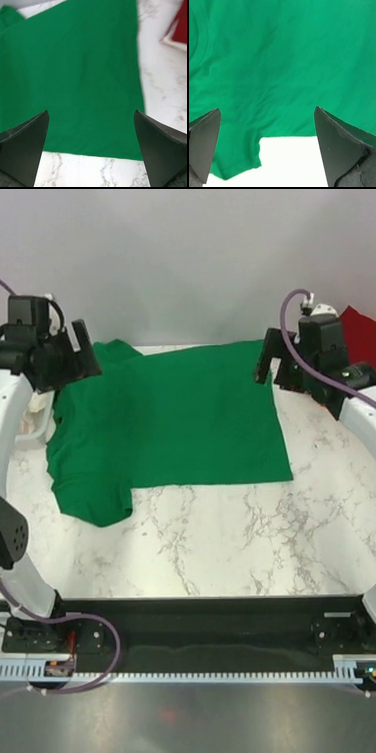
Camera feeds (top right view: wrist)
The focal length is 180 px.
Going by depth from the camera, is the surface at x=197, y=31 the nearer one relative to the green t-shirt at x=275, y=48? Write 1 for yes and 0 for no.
1

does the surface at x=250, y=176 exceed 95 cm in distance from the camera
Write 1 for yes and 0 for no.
0

